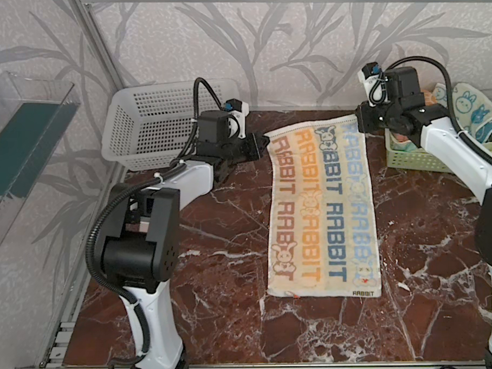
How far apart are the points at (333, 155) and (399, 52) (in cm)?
35.7
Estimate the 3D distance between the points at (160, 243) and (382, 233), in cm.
59.8
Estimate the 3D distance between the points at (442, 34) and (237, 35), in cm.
56.1
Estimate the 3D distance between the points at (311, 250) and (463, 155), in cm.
45.7
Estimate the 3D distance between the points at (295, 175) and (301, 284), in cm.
30.0
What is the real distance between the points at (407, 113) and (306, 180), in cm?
43.1
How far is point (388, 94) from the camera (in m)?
0.800
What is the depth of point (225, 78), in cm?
119.8
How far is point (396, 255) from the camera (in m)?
0.945
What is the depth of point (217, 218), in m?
1.008
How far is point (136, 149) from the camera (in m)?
1.145
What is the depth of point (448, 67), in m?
1.191
